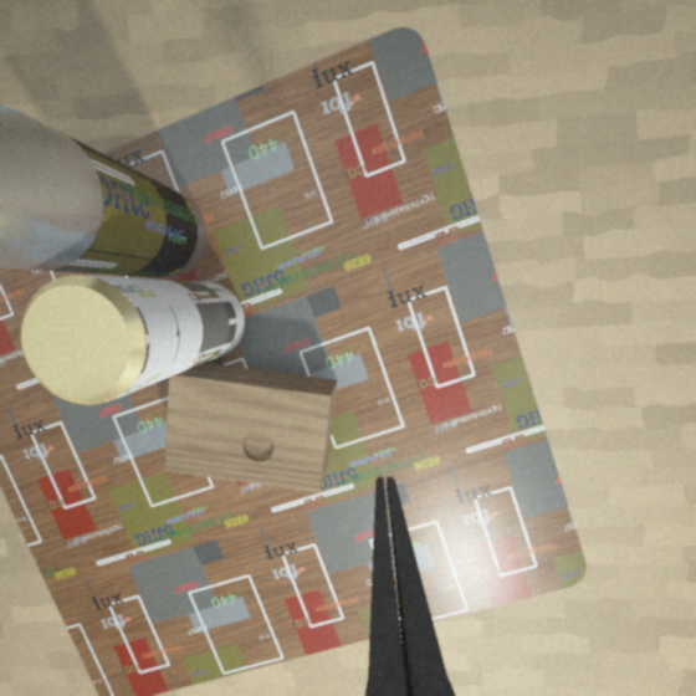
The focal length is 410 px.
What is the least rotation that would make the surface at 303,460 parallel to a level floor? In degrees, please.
0°
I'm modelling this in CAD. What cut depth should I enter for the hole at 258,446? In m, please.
0.004 m
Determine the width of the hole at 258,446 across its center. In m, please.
0.020 m
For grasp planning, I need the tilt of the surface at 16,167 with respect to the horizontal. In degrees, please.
64°
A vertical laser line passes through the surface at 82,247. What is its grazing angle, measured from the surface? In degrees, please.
0°
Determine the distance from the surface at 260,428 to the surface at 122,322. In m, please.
0.119 m
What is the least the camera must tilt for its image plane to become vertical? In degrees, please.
81°
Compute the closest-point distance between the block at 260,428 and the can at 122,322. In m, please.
0.006 m
